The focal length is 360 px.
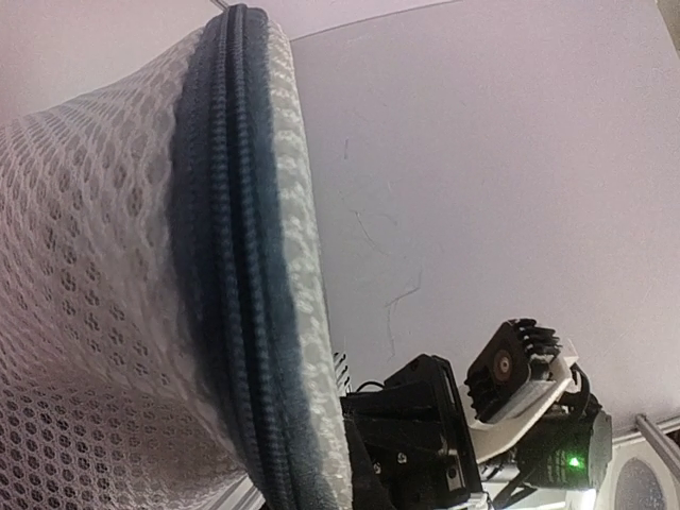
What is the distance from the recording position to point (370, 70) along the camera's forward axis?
0.746 meters

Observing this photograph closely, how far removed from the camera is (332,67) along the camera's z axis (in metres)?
0.771

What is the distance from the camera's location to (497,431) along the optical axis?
168 millimetres

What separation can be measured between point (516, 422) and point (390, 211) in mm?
615

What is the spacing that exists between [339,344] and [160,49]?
67.3 cm

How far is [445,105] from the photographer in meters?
0.704

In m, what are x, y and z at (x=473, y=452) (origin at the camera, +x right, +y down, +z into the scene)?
(0.082, 0.116, 0.176)

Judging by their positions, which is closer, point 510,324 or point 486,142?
point 510,324

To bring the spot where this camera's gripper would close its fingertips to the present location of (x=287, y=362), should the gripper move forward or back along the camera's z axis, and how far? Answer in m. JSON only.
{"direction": "back", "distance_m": 0.033}

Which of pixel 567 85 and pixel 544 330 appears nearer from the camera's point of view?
pixel 544 330

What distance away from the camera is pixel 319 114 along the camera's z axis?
784 mm

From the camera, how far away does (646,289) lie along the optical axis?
0.586 metres

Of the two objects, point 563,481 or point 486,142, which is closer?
point 563,481

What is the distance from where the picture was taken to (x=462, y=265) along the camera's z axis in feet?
2.345

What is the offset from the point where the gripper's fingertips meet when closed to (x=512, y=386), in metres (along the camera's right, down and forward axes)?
(0.085, 0.010, 0.052)

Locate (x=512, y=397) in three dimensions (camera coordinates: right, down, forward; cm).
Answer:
(8.4, 6.9, 14.5)

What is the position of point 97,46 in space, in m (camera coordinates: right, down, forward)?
(-0.243, -0.211, 0.281)

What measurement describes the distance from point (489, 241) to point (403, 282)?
0.199 m

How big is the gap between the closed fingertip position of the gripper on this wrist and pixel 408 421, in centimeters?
10.5

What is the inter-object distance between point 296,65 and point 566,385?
85.1 centimetres

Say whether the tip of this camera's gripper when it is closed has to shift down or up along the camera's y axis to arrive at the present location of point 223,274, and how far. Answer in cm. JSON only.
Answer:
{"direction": "up", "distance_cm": 4.8}

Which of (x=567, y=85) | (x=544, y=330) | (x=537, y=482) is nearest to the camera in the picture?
(x=544, y=330)

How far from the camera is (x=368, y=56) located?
2.444 feet

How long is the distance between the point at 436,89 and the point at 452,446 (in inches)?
28.21

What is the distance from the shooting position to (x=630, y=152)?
1.904 ft

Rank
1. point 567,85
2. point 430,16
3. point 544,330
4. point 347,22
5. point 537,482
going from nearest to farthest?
point 544,330
point 537,482
point 567,85
point 430,16
point 347,22

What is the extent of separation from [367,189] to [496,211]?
276 mm
